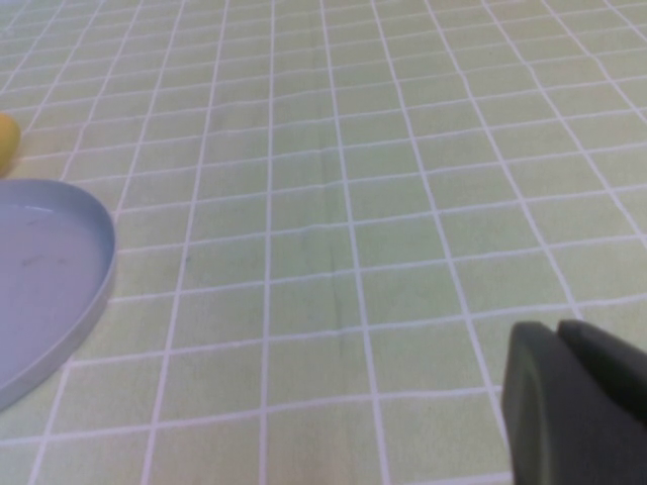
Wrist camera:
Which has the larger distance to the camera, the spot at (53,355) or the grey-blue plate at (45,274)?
The more distant is the grey-blue plate at (45,274).
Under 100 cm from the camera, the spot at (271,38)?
yes
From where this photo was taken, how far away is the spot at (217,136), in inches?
The spot at (217,136) sits about 18.0 in away.
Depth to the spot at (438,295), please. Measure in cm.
It's 31.8 cm away.
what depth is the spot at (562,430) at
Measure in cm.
The camera is 7.8 cm from the spot at (562,430).
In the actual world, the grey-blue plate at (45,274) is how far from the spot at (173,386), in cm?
approx 12.0 cm
